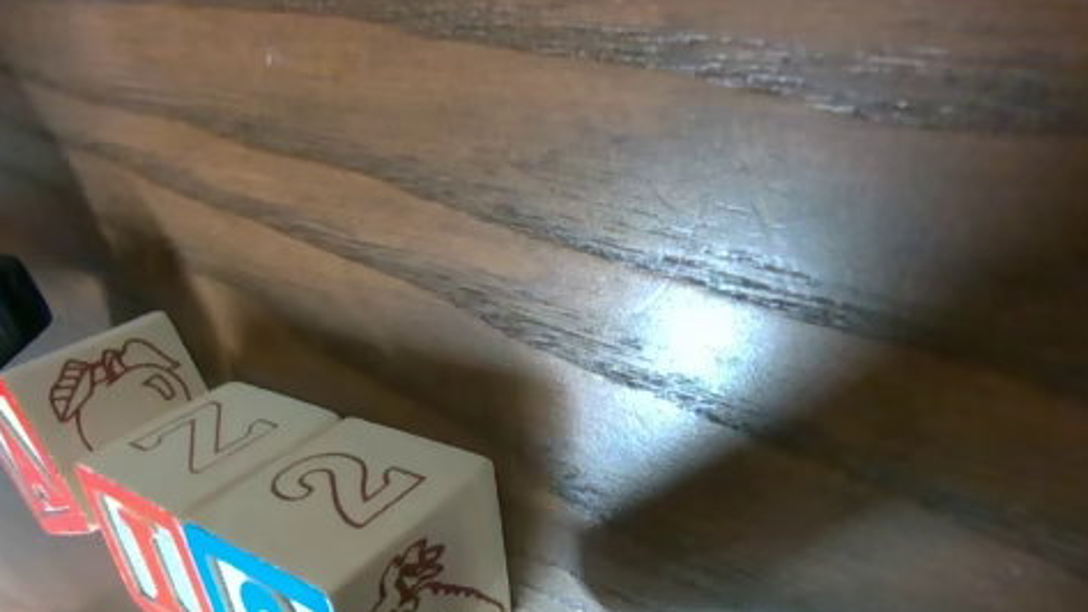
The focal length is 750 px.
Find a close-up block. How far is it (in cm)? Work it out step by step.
Pixel: (58, 406)
Opposite edges: (10, 473), (191, 364)
Apparent size = sqrt((191 - 10)**2 + (473 - 364)**2) = 211 px
Real size ~ 3.7 cm
Distance from the camera = focal length * real size / apparent size = 750 * 3.7 / 211 = 13.2 cm
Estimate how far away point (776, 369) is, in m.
0.069
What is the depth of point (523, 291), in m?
0.083
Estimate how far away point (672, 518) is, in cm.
8.5
